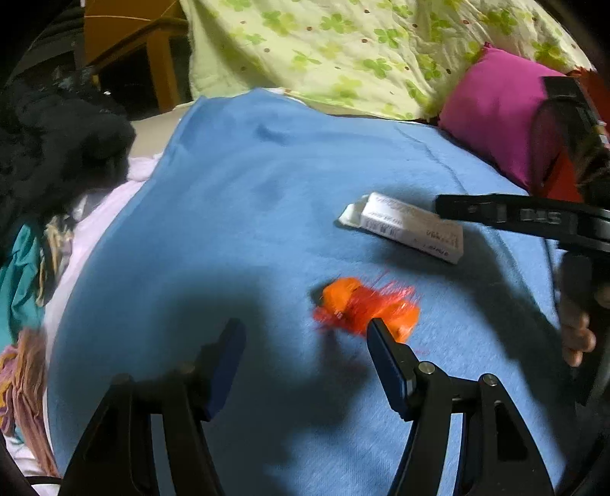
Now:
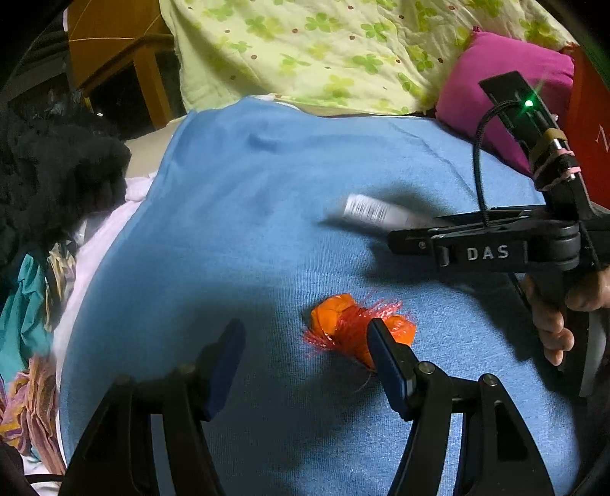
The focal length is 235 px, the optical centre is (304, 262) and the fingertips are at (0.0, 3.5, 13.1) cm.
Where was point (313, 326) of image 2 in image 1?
[323, 304]
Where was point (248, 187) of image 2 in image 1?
[257, 175]
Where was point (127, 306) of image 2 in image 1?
[127, 283]
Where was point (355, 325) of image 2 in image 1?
[365, 305]
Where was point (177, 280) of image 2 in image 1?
[180, 259]
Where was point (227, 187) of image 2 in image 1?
[236, 173]
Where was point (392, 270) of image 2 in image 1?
[399, 258]
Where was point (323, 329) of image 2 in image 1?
[333, 307]
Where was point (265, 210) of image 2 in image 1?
[274, 196]
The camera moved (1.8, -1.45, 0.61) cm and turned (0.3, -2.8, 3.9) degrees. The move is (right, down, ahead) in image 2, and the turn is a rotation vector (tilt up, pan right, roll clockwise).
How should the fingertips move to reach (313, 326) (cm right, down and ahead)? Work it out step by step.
Match in image 1: (323, 304)
Lens distortion: small
With the camera's turn undone = (323, 304) rotated by (-0.3, 2.8, -3.9) degrees = (338, 304)
Parallax in x = 338 - 313 = 25 px
Pixels from centre = 338 - 304 = 34 px
Depth = (focal length · move right - pixels from centre · move ahead) / parallax = (235 · 1.8 - 34 · 0.61) / 25 = (423 - 20.74) / 25 = 402.26 / 25 = 16.1 cm
Right of the camera = (x - centre x) · depth / focal length = (313 - 304) · 16.1 / 235 = 0.6 cm
Down from the camera = (y - centre y) · depth / focal length = (326 - 262) · 16.1 / 235 = 4.4 cm
From the fingertips = (right, down, depth) - fingertips = (0.6, 4.4, 16.1) - (0.0, 3.5, 13.1) = (0.6, 0.9, 3.0) cm
Would closing now pinch that exact spot? no
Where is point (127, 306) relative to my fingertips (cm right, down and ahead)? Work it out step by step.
Match in image 1: (127, 283)
Lens distortion: too large to triangulate
Depth ≈ 20.2 cm
Right of the camera ≈ -19.6 cm
Down from the camera ≈ 4.9 cm
From the fingertips = (right, down, depth) - fingertips = (-19.6, 4.9, 20.2) - (0.0, 3.5, 13.1) = (-19.6, 1.4, 7.1) cm
Would closing now pinch that exact spot? no
